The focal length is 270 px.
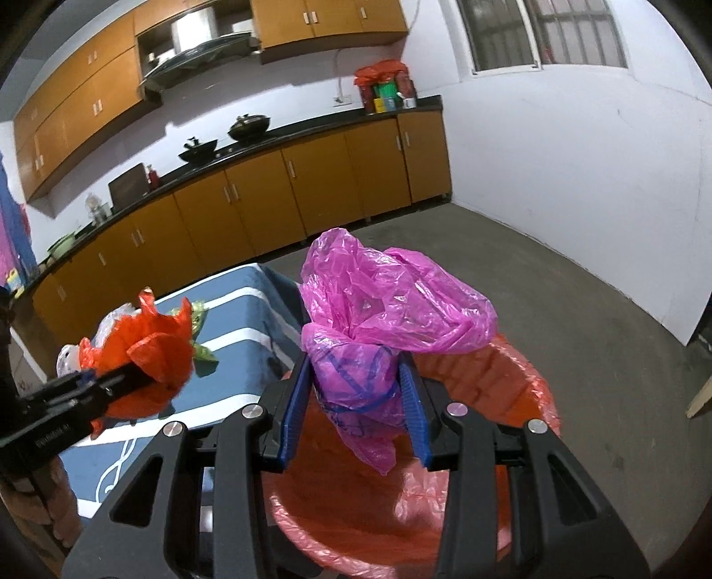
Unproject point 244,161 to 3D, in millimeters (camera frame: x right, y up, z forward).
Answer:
(-687, 785, 1464)

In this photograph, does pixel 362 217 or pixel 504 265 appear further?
pixel 362 217

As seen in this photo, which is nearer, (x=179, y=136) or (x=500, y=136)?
(x=500, y=136)

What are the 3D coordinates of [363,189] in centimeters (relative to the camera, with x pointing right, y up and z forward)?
(5.5, 67.8, 178.3)

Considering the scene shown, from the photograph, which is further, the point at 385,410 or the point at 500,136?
the point at 500,136

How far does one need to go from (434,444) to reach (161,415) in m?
0.357

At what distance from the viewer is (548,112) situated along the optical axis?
2.792 feet

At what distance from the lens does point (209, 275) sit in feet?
5.740

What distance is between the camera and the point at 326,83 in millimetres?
1777

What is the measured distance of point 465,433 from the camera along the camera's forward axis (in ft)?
0.211

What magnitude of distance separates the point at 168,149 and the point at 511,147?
8.059 ft

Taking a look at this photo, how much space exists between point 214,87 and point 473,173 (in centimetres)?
209.2

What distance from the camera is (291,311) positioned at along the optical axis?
665 mm

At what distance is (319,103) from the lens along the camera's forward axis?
6.095 feet

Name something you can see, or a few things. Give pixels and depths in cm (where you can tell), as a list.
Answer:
- orange bin [356, 512]
- crumpled pink plastic bag [382, 311]: 11.1 cm

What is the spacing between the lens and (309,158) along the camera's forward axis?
157.9cm

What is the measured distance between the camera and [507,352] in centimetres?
24.8

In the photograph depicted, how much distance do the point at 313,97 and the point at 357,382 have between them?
2.366 meters
